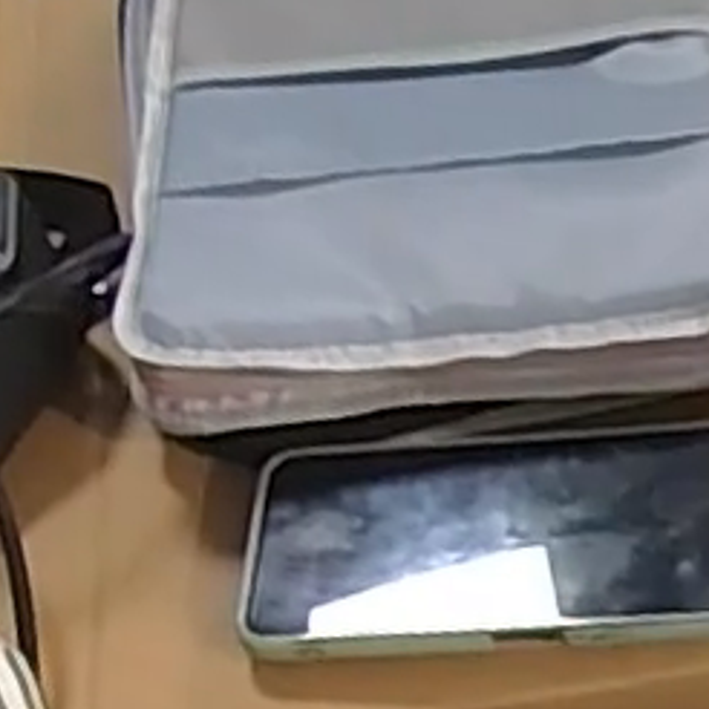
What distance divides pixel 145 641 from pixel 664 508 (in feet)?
0.542

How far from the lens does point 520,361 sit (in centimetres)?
51.8

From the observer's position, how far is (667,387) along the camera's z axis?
0.530 meters

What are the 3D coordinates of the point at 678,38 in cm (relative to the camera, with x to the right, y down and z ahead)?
(11.5, -11.2, 57.9)

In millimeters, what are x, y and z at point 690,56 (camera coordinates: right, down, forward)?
(118, -105, 575)

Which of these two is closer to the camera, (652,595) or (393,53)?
(652,595)

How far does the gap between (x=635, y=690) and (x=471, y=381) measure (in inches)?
4.26

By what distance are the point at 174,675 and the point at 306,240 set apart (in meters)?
0.143

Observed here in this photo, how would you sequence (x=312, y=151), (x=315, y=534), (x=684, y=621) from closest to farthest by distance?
1. (x=684, y=621)
2. (x=315, y=534)
3. (x=312, y=151)

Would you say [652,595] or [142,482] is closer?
[652,595]

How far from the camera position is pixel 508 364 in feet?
1.703

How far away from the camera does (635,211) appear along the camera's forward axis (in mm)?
541

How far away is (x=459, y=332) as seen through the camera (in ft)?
1.699

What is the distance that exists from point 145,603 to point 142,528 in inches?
1.10

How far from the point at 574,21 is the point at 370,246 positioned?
125mm

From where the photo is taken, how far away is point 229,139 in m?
0.578

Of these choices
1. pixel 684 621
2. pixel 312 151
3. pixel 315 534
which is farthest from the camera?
pixel 312 151

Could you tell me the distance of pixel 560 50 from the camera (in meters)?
0.592

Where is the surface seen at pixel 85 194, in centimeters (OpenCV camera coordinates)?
(-9.9, -5.9, 63.0)

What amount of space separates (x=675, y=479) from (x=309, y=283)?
0.132 metres

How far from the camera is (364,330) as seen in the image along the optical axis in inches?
20.67

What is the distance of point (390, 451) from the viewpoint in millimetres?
539
